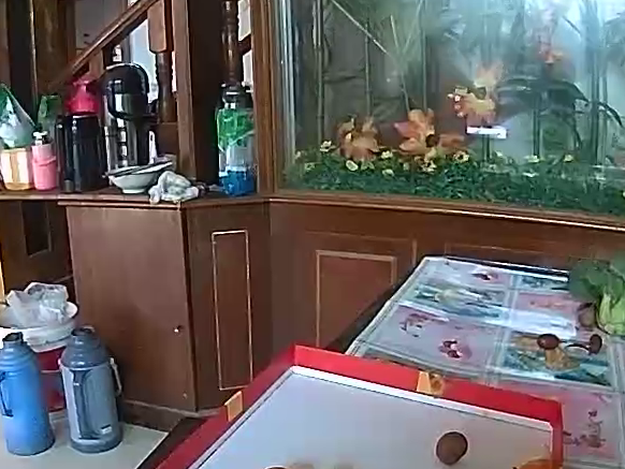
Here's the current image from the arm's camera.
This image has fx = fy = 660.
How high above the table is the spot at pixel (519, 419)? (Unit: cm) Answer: Its height is 0.0 centimetres.
